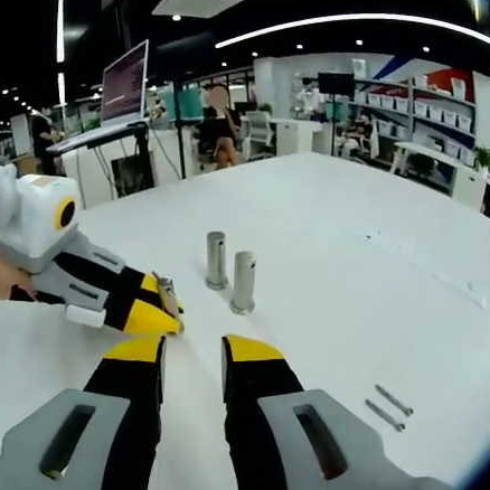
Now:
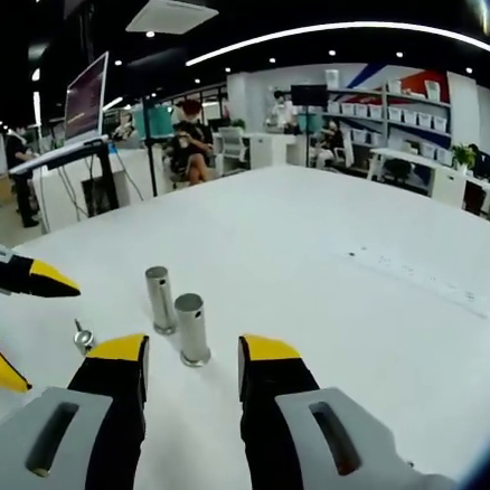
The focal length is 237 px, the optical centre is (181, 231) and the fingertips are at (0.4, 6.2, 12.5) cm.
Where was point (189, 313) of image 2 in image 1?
[246, 264]
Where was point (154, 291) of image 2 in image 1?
[213, 251]
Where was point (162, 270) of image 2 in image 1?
[220, 234]
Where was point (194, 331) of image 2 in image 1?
[246, 282]
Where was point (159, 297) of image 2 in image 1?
[216, 256]
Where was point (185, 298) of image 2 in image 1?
[241, 254]
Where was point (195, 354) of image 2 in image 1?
[243, 302]
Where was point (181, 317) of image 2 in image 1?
[237, 268]
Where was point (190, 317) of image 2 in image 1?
[245, 268]
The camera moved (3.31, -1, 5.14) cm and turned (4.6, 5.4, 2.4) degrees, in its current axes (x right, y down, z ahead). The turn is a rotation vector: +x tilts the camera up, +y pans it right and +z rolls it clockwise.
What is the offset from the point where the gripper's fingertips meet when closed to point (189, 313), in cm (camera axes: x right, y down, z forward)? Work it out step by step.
Match in image 1: (246, 264)
Lens distortion: small
With the camera's turn undone = (246, 264) rotated by (-4.6, -5.4, -2.4) degrees = (225, 280)
Disparity in x = 225 − 189 = 36 px
Pixels from centre = 225 − 181 = 44 px
Depth = (focal length × move right − pixels from centre × move ahead) ÷ disparity = (237 × 3.31 − 44 × 5.14) ÷ 36 = (784.47 − 226.16) ÷ 36 = 558.31 ÷ 36 = 15.5 cm
Right of the camera ≈ 0.5 cm
Down from the camera ≈ 5.6 cm
Offset = (right, down, depth) − fingertips = (0.5, 5.6, 15.5) − (0.4, 6.2, 12.5) = (0.1, -0.6, 3.0) cm
Is that point where the fingertips would close? no
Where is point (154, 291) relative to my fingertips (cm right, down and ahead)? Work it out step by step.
Match in image 1: (213, 251)
Lens distortion: small
With the camera's turn undone = (213, 251) rotated by (-4.6, -5.4, -2.4) degrees = (192, 269)
Disparity in x = 192 − 154 = 38 px
Pixels from centre = 192 − 181 = 11 px
Depth = (focal length × move right − pixels from centre × move ahead) ÷ disparity = (237 × 3.31 − 11 × 5.14) ÷ 38 = (784.47 − 56.54) ÷ 38 = 727.93 ÷ 38 = 19.2 cm
Right of the camera = (x − centre x) × depth ÷ focal length = (154 − 181) × 19.2 ÷ 237 = -2.2 cm
Down from the camera = (y − centre y) × depth ÷ focal length = (291 − 231) × 19.2 ÷ 237 = 4.9 cm
Offset = (right, down, depth) − fingertips = (-2.2, 4.9, 19.2) − (0.4, 6.2, 12.5) = (-2.6, -1.3, 6.7) cm
Is that point where the fingertips would close? no
